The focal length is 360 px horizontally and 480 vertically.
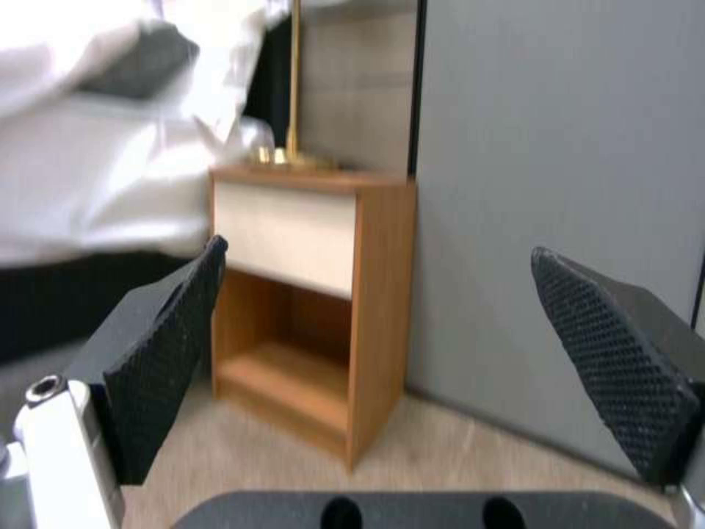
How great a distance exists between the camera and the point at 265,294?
971 mm

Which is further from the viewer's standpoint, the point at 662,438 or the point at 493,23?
the point at 493,23

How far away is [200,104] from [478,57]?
61.1 centimetres

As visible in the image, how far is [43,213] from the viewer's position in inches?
21.87

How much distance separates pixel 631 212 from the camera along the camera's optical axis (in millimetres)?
646

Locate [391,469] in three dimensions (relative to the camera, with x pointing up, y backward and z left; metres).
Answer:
(-0.301, -0.705, -0.075)

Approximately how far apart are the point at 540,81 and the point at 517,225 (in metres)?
0.22

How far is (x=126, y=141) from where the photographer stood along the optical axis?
658 millimetres

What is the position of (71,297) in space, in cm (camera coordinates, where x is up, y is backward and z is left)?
(-4.1, -62.4, 49.4)

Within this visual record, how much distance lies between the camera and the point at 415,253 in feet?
2.89

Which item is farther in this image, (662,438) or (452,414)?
(452,414)

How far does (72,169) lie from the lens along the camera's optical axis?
58.6 cm

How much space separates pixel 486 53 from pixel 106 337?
81.3 centimetres

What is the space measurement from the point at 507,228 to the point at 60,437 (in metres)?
0.80

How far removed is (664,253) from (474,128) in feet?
1.26

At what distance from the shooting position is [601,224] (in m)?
0.67

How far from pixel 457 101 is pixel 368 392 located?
50.7 cm

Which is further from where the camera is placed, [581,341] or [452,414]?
[452,414]

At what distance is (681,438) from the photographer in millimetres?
70

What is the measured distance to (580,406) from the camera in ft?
2.40

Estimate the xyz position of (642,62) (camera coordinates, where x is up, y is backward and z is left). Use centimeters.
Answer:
(26.3, -61.2, -50.0)
